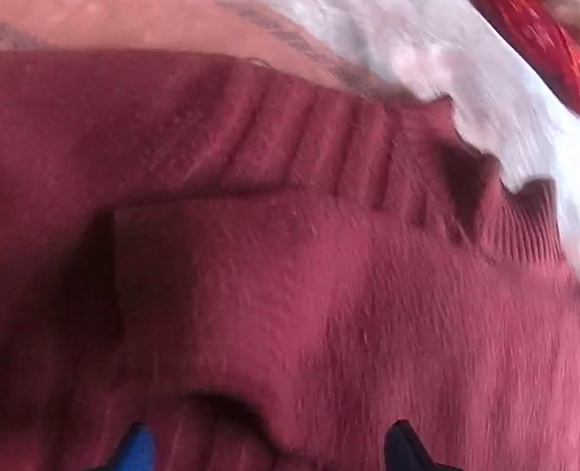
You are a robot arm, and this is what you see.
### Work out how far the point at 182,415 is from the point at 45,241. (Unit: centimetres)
About 7.8 centimetres.

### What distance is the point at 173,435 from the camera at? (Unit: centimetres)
About 12.7 centimetres.

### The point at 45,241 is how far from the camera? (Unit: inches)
About 5.2 inches.

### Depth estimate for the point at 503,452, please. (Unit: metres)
About 0.186 metres.

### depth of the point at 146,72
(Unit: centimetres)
About 18.2 centimetres.

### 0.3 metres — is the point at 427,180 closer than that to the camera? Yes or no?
Yes.

